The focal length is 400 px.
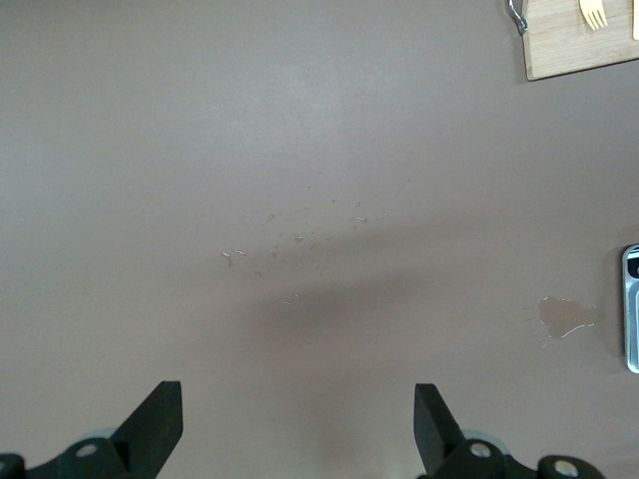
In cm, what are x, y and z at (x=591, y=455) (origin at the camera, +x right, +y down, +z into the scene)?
(44.7, 35.4, 63.3)

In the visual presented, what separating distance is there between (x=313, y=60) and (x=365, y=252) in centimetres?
27.3

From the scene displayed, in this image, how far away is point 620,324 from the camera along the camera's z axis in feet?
1.940

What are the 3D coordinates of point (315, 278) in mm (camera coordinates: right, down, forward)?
(-5, 57, 582)

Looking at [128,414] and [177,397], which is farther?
[128,414]

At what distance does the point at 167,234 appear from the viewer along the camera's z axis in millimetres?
571

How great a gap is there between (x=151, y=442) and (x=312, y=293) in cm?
46.5

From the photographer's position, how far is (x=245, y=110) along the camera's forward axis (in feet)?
1.765

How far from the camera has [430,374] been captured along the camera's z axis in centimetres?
60.9

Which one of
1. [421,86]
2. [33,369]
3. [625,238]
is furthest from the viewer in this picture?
[33,369]

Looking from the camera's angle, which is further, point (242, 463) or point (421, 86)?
point (242, 463)

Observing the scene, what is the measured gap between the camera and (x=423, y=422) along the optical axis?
0.449 ft

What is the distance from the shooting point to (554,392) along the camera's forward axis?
613 mm

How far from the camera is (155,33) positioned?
20.49 inches

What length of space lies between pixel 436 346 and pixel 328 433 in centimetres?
22.4

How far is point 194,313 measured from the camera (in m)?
0.593

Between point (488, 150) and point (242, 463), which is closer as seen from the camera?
point (488, 150)

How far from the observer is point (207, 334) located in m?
0.599

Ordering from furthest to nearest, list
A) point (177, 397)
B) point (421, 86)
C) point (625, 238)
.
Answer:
1. point (625, 238)
2. point (421, 86)
3. point (177, 397)

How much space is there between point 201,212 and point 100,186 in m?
0.147

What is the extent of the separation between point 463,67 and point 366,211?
0.757 feet

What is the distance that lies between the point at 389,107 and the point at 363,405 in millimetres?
451

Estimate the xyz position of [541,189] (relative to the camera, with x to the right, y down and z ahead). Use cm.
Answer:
(31.7, -7.1, 55.5)
